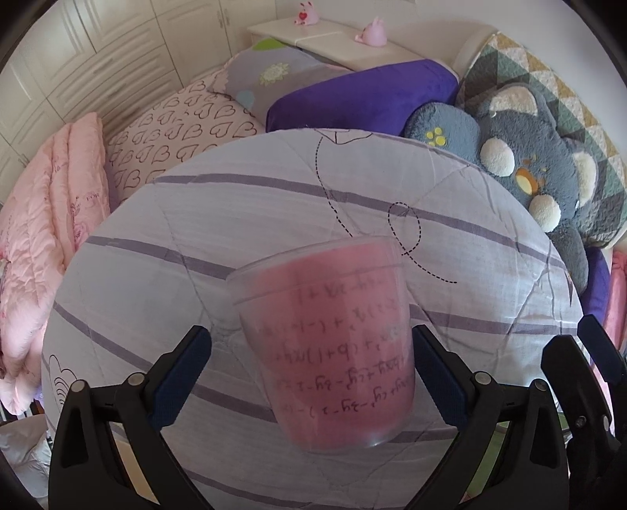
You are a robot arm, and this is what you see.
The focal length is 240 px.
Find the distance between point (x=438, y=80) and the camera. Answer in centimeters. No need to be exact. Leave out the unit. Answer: 45
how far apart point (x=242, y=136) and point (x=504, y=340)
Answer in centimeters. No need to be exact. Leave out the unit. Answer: 86
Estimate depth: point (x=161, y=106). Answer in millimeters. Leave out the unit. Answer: 871
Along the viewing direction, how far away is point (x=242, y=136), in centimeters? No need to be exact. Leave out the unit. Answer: 74
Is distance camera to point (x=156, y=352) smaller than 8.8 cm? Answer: no
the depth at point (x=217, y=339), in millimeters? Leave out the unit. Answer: 117
